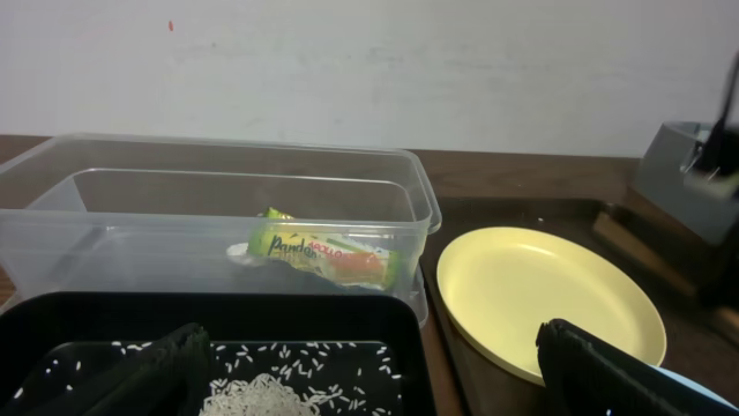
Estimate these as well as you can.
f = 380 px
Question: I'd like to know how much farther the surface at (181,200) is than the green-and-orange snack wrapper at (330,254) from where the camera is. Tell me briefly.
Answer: Roughly 10.3 cm.

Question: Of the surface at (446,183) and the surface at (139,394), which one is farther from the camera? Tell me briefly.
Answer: The surface at (446,183) lies farther out.

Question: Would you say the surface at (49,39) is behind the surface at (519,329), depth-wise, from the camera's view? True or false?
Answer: true

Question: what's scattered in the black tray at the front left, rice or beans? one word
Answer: rice

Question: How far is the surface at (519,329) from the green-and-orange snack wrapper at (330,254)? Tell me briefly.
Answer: Around 17.0 cm.

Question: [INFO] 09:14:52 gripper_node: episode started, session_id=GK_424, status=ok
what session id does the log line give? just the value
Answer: GK_424

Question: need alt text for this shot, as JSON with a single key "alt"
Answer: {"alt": "Robot gripper view of a clear plastic container, a black tray with white grains and a pale yellow plate on a dark table"}

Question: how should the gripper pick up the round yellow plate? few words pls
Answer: grip gently by the rim

